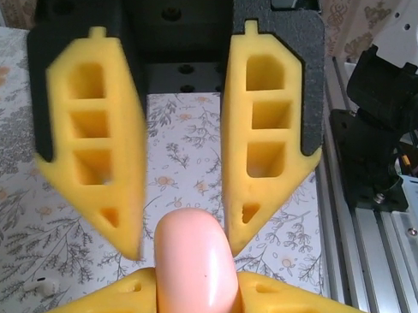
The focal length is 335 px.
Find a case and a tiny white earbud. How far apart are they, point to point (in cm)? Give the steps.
Case: pixel (199, 311), depth ≈ 7.2 cm
Tiny white earbud: pixel (43, 285), depth ≈ 30.4 cm
Difference in the image plane ≈ 15.9 cm
Depth difference = 30.4 − 7.2 = 23.2 cm
Total distance = √(difference in the image plane² + depth difference²) = √(15.9² + 23.2²) = 28.1 cm
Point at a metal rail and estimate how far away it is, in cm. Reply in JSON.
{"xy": [371, 243], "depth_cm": 37.0}
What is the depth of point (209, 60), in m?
0.135
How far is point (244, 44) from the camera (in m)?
0.093
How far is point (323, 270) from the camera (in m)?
0.341
